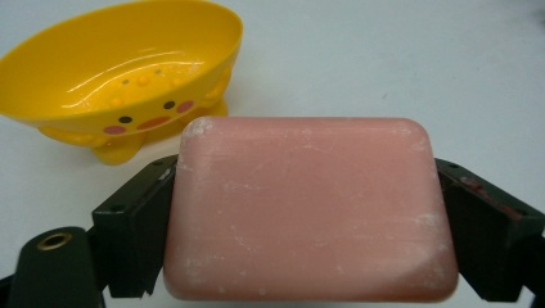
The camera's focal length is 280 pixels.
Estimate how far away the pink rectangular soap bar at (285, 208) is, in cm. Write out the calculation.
Real size: about 7.3 cm
Edges: (173, 208), (444, 210)
Size in the image = sqrt((444 - 173)^2 + (210 - 208)^2) = 271 px
Distance = focal length * real size / size in the image = 280 * 7.3 / 271 = 7.5 cm
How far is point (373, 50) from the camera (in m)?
0.23
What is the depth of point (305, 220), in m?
0.07
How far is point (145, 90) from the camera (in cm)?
17.1
